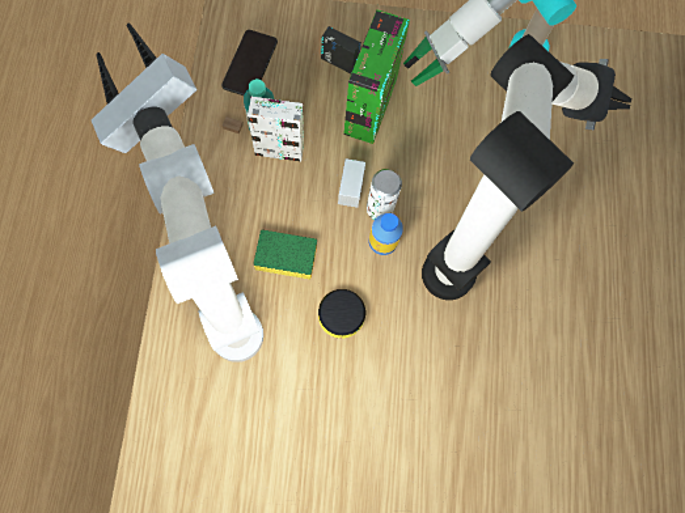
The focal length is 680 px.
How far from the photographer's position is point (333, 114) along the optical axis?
1.366 meters

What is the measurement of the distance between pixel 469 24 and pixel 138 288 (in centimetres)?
132.8

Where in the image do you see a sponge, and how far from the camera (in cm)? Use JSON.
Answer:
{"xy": [286, 254], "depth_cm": 123.9}

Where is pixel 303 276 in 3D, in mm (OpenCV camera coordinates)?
(-72, 37, 1253)

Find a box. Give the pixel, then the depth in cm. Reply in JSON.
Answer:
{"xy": [375, 76], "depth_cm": 116.1}

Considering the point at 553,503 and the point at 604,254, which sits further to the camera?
the point at 604,254

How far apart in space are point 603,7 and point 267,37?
1.567 meters

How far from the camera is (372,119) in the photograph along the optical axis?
1258 millimetres

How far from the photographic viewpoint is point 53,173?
7.103ft

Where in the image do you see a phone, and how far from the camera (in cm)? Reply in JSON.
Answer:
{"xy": [249, 62], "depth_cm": 138.3}

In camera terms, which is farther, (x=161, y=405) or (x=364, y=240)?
(x=364, y=240)

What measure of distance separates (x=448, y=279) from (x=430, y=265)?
80 mm

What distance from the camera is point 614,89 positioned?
1.057 meters

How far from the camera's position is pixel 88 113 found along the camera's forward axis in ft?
7.320

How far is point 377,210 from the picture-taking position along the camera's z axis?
1.247 m

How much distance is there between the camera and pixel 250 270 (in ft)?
4.152

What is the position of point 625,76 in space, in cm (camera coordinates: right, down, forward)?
(59.1, -37.6, 141.9)

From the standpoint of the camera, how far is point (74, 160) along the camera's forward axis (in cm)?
218.1

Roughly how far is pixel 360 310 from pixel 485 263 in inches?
9.24
